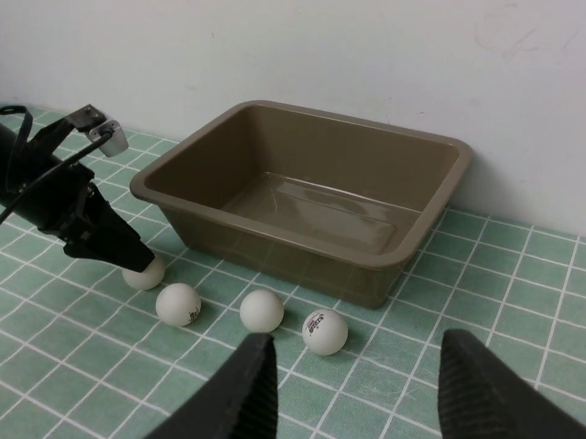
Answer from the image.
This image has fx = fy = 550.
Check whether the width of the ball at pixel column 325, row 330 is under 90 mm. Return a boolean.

true

